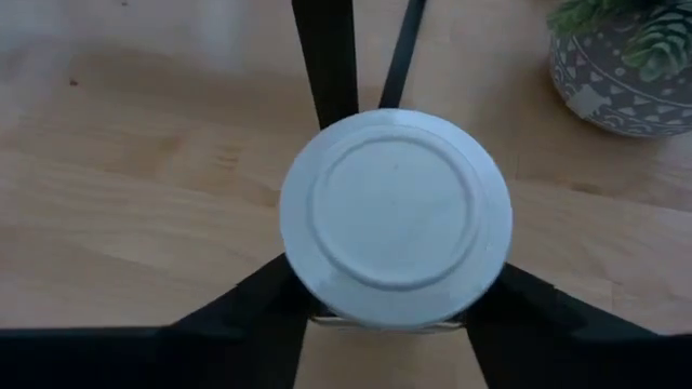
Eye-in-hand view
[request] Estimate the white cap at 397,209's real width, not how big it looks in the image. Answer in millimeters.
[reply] 48mm.
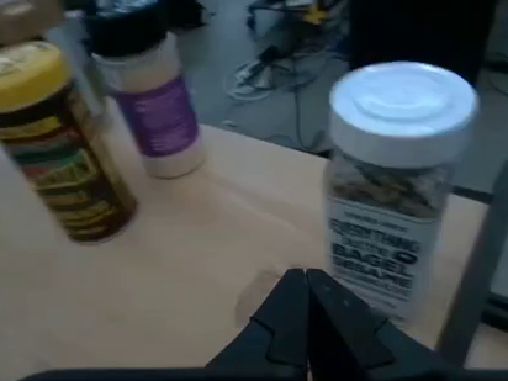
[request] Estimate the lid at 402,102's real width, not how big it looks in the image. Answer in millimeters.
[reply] 42mm.
